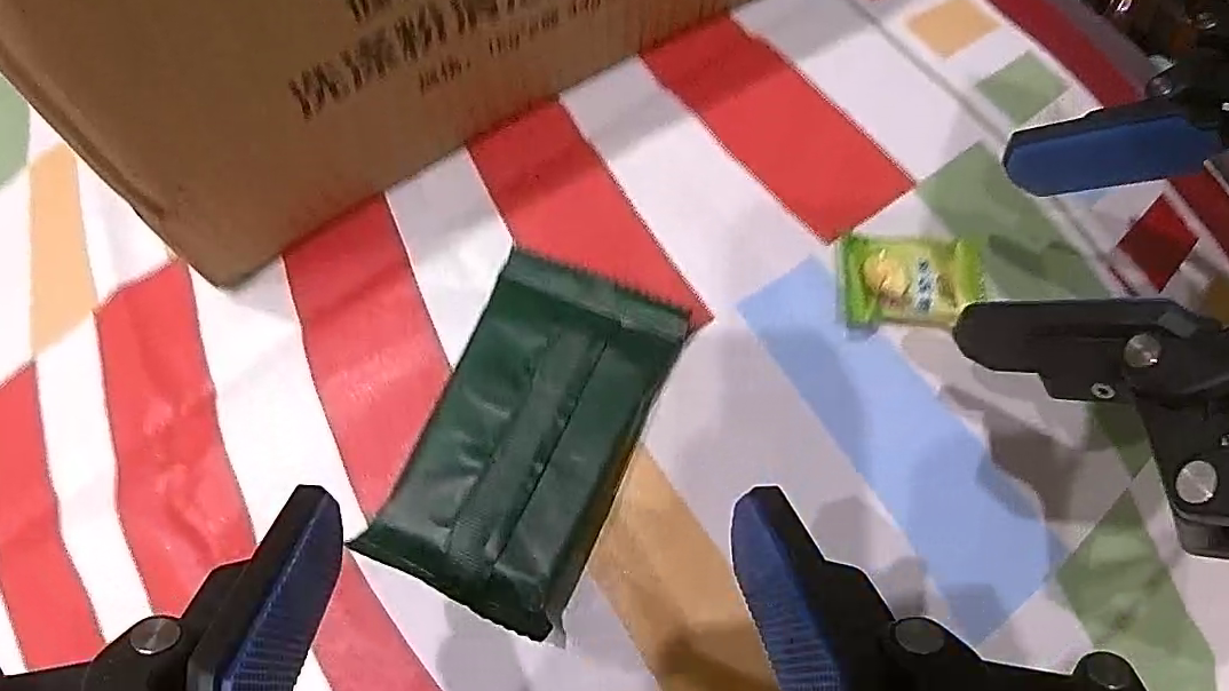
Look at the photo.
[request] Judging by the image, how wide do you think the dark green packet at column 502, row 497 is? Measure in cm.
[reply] 4.7 centimetres
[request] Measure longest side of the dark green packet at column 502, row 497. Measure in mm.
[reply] 86 millimetres
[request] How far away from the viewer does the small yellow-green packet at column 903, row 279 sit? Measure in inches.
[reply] 6.1 inches
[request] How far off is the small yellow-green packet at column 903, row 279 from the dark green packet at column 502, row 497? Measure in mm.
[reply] 109 millimetres
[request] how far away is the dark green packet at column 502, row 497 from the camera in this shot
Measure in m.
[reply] 0.155 metres
